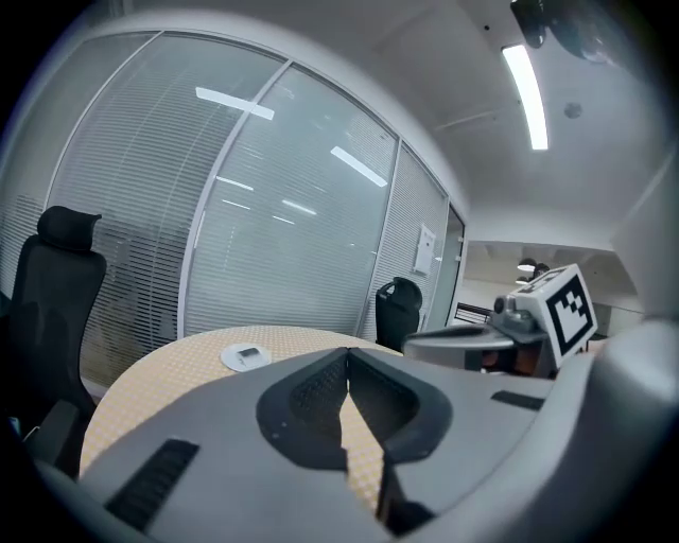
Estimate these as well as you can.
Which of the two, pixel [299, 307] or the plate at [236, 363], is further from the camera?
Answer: pixel [299, 307]
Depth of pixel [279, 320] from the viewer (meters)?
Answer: 0.806 meters
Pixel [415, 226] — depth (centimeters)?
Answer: 136.7 centimeters
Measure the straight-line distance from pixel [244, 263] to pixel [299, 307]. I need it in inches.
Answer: 14.6 inches
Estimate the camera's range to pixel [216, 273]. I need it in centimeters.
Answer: 61.9 centimeters
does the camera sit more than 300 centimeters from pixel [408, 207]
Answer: no
